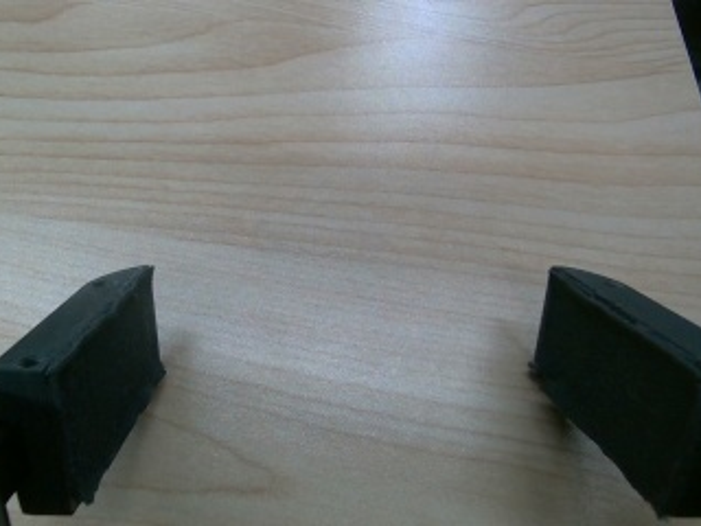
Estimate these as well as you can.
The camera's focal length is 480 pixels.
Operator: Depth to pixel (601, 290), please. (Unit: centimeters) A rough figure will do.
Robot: Roughly 8 cm from the viewpoint.
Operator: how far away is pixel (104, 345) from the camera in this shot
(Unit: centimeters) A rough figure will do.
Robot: That's 7 cm.
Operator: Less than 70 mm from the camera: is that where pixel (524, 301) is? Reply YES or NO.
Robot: NO
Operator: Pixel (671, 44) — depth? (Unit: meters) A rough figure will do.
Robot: Maybe 0.16 m.
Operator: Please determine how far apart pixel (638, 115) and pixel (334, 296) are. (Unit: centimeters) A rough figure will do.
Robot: Somewhere around 10 cm.
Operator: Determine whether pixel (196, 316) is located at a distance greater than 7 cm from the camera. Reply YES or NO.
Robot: YES
